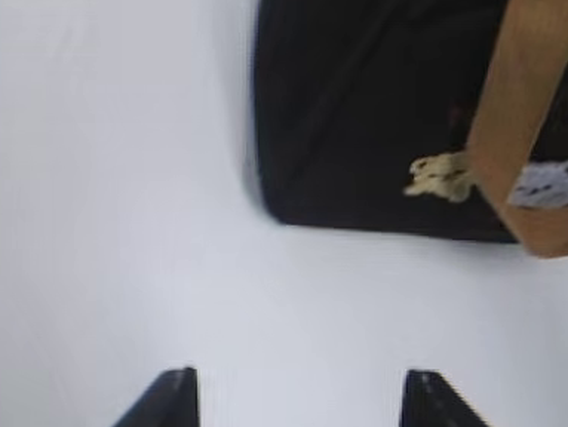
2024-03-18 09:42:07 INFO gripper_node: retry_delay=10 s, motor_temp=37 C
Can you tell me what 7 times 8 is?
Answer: 7 times 8 is 56.
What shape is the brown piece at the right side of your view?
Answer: A long strip with an angled bend
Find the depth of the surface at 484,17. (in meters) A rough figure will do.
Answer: 0.23 m
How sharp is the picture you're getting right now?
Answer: It's rather soft and blurry, with little fine detail visible.
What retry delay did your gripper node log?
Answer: The logged retry delay was 10 s.
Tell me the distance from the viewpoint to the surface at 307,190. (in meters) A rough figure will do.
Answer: 0.32 m
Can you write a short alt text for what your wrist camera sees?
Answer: A robot's gripper hovers over a white surface with a black fabric-like item and a brown strip at the upper right.
